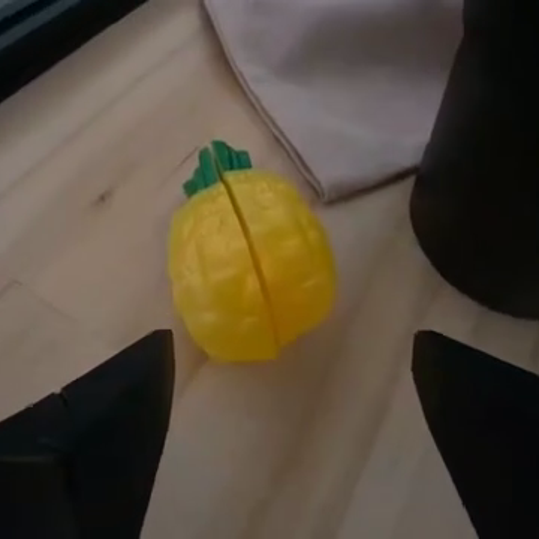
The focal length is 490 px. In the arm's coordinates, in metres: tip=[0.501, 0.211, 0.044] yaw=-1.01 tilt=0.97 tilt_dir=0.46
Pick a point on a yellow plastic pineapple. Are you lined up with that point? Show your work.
Yellow plastic pineapple: at (252, 268)
Where the gripper would land if lowered straight down: (267, 418)
Gap right in the picture: about -0.010 m
Gap up in the picture: about 0.024 m
Picture right, in the arm's axes = (cos(yaw), sin(yaw)) = (cos(-1.01), sin(-1.01)) = (0.532, -0.847)
Picture up, in the arm's axes = (-sin(yaw), cos(yaw)) = (0.847, 0.532)
Move = gap right * picture right + gap up * picture up = -0.010 * (0.532, -0.847) + 0.024 * (0.847, 0.532) = (0.015, 0.021) m
Target = tip + move = (0.501, 0.211) + (0.015, 0.021) = (0.516, 0.232) m
Distance to move = sqrt(0.015^2 + 0.021^2) = 0.026 m
Lined up (within 0.02 m)? 0.026 >= 0.02, so no
